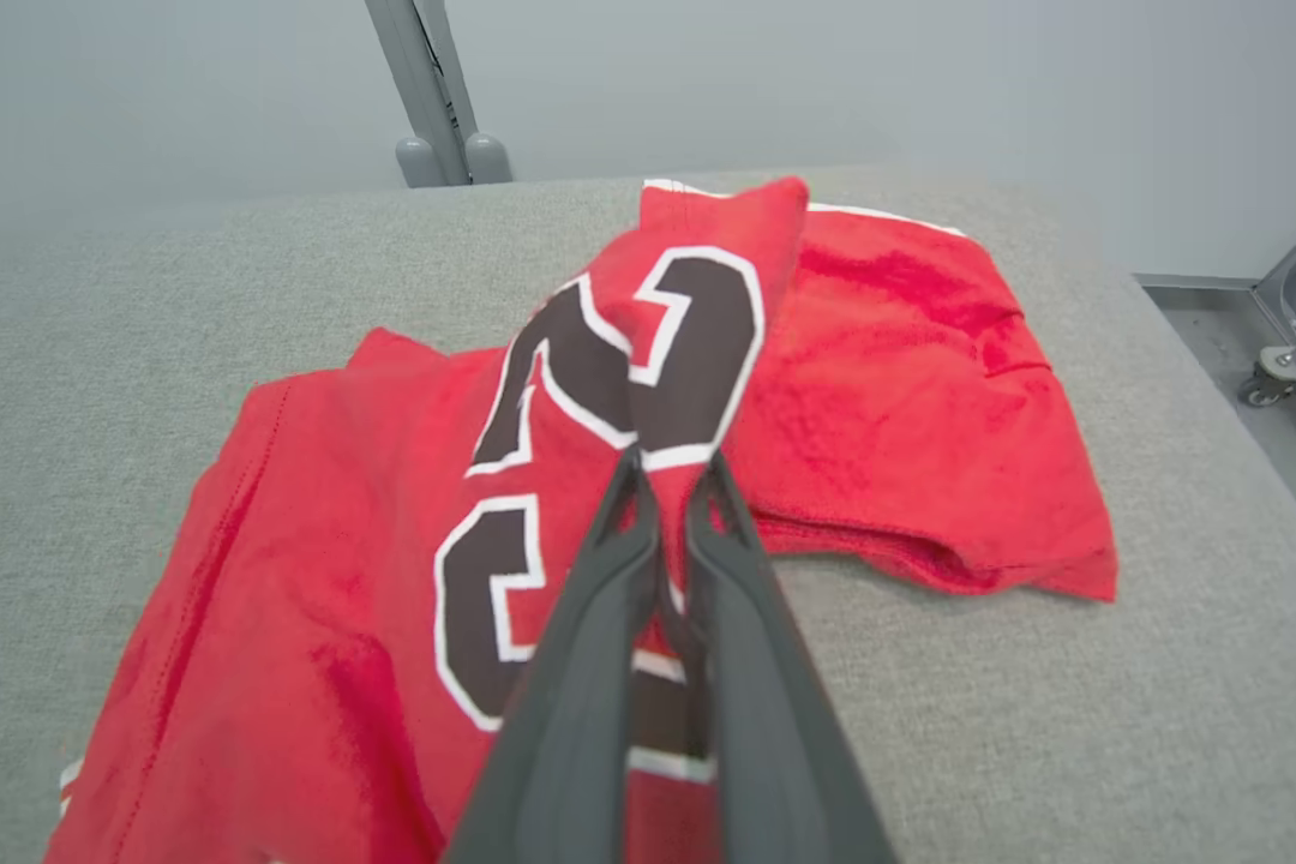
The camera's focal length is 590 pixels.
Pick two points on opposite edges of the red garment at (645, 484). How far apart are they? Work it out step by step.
Actual size ≈ 32.7 cm
Edge pixels: (109, 692), (1028, 336)
Size in pixels = √((1028 - 109)² + (692 - 336)²) = 986 px
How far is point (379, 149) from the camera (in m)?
0.590
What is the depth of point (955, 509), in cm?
17.6
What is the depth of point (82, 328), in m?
0.262
